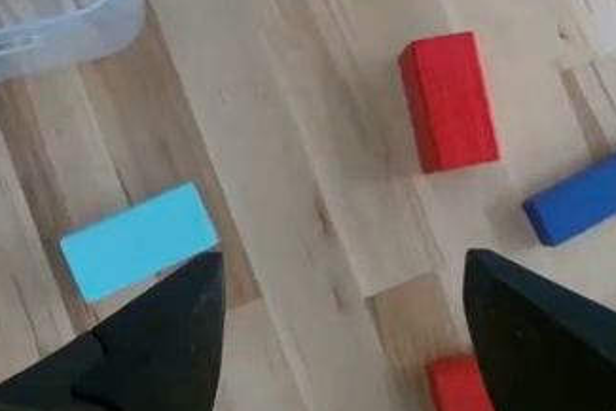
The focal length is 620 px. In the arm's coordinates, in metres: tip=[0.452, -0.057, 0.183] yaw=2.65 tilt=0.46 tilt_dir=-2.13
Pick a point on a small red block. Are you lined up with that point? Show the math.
Small red block: pixel (453, 389)
Where the gripper would land: (305, 250)
Gap right in the image ≈ 0.068 m
Gap up in the image ≈ -0.063 m
Image right, in the arm's axes = (cos(yaw), sin(yaw)) = (cos(2.65), sin(2.65)) = (-0.882, 0.472)
Image up, in the arm's axes = (-sin(yaw), cos(yaw)) = (-0.472, -0.882)
Move = gap right * image right + gap up * image up = 0.068 * (-0.882, 0.472) + (-0.063) * (-0.472, -0.882) = (-0.030, 0.088) m
New position = tip + move = (0.452, -0.057) + (-0.030, 0.088) = (0.422, 0.031) m
Length of the move = sqrt((-0.030)^2 + 0.088^2) = 0.093 m
Lined up (within 0.02 m)? 0.093 >= 0.02, so no
